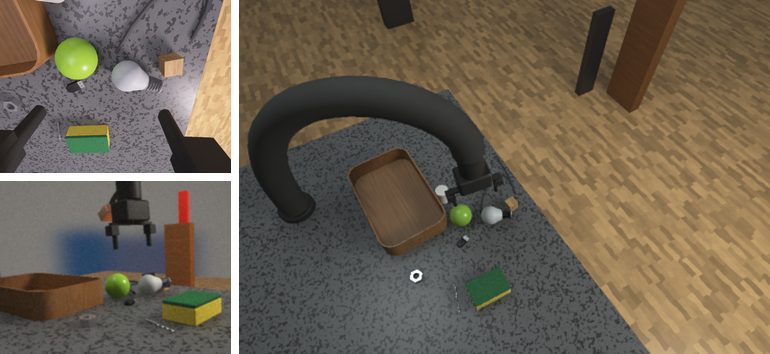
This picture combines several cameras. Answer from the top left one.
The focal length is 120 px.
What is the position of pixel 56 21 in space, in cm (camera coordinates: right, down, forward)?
(-8.3, -9.2, 16.4)

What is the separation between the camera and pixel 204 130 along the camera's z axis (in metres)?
1.378

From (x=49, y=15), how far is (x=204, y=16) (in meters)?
0.209

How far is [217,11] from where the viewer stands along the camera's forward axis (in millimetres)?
161

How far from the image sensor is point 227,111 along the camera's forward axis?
1.217 meters

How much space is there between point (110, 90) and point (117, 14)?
12.7 centimetres

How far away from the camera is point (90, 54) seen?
148mm

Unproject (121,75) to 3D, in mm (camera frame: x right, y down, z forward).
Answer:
(8, -15, 164)

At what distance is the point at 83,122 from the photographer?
278 millimetres

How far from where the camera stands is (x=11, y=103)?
0.745 ft

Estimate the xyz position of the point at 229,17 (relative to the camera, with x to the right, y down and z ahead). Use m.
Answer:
(0.728, -0.440, 0.771)

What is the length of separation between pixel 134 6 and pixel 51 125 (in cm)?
29.2

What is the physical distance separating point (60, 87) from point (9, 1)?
5.44 inches

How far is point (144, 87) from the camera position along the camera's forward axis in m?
0.180

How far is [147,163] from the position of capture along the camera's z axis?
1.237 feet

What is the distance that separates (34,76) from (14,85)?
0.160 feet

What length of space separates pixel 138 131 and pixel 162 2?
0.258 meters

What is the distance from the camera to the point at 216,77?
1.006 meters
